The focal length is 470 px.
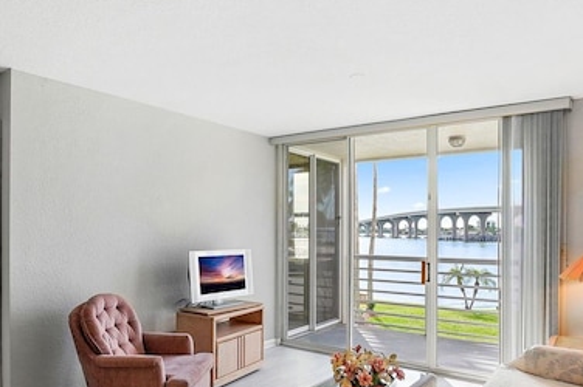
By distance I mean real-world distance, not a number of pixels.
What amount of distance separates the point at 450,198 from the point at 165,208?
2.67 m

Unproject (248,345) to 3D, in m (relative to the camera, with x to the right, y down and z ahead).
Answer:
(-0.39, 1.41, 4.19)

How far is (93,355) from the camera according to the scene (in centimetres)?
286

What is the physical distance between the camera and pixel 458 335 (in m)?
5.09

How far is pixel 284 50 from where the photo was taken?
9.44 ft

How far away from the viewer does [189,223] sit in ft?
14.4

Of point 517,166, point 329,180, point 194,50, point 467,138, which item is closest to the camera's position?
point 194,50

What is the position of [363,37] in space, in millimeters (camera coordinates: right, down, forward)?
(391, -838, 2691)

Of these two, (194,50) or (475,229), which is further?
(475,229)

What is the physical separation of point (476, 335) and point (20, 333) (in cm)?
440

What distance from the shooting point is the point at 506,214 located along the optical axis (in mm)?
4012

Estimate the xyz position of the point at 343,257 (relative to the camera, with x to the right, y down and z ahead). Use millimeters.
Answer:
(591, 748, 5353)

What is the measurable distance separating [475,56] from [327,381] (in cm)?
220

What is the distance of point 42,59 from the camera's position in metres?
3.02

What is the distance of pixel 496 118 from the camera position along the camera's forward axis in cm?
411

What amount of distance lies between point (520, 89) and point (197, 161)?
2.78m

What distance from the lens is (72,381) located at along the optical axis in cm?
330

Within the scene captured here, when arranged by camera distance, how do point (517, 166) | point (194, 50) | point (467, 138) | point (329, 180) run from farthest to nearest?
point (329, 180), point (467, 138), point (517, 166), point (194, 50)

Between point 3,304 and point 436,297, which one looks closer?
point 3,304

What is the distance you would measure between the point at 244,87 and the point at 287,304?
2.78m

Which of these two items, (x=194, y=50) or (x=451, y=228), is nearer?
(x=194, y=50)

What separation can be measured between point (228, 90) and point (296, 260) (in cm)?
248

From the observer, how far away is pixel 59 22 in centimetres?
252
